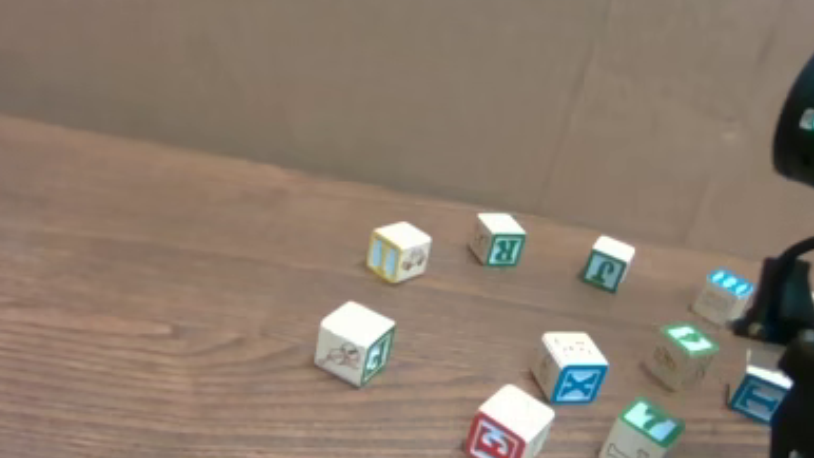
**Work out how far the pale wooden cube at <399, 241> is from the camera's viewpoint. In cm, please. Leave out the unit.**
46.1

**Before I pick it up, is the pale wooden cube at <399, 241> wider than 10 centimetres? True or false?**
false

